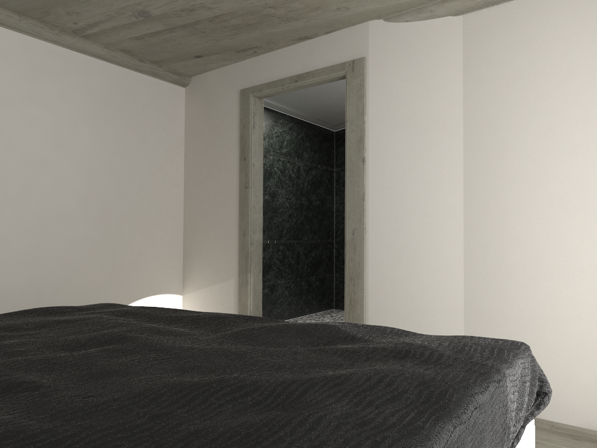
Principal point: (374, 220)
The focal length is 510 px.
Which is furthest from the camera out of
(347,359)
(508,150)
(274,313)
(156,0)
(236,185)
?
(274,313)

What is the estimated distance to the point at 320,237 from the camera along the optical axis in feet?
25.2

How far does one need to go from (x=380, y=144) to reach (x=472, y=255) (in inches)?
42.4

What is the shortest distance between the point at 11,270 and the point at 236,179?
1889 mm

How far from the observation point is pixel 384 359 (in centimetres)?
144

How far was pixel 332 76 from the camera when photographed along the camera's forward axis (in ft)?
13.5

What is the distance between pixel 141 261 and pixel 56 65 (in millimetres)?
1833

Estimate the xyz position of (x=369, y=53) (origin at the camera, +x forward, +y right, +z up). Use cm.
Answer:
(390, -4, 127)

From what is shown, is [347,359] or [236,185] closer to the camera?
[347,359]

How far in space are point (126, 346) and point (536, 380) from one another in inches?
50.3

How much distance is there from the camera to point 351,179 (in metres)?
3.96

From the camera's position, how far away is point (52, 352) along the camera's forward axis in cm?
155

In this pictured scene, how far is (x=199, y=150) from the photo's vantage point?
518cm

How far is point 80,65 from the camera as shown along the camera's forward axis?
4341mm

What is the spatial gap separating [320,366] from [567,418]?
2.31m

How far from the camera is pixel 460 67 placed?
3575mm

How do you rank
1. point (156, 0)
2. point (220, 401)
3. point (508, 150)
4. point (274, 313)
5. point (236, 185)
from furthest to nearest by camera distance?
point (274, 313)
point (236, 185)
point (156, 0)
point (508, 150)
point (220, 401)

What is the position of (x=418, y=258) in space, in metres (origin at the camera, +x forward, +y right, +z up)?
(3.68, 0.31, -0.27)

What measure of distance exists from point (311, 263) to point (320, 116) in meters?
2.12

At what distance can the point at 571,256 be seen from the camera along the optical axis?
3092mm

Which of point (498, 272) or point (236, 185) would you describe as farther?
point (236, 185)

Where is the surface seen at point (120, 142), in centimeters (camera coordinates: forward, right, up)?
(467, -233, 72)

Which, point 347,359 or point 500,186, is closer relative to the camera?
point 347,359
